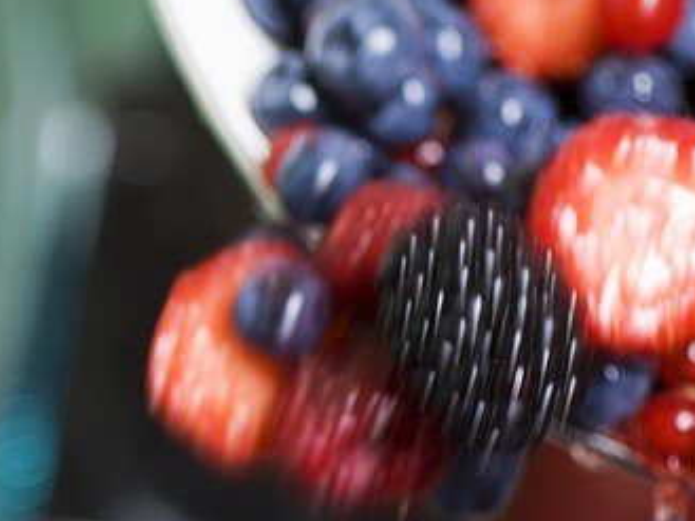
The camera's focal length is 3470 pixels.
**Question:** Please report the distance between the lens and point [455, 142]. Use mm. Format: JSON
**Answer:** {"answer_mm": 414}

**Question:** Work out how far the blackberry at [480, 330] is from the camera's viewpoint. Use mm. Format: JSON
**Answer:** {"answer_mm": 369}

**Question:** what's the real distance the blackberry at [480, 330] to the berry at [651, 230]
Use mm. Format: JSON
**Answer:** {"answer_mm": 29}

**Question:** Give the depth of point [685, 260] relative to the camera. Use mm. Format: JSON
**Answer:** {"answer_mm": 386}

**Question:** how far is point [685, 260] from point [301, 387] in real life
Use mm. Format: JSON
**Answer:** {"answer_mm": 45}

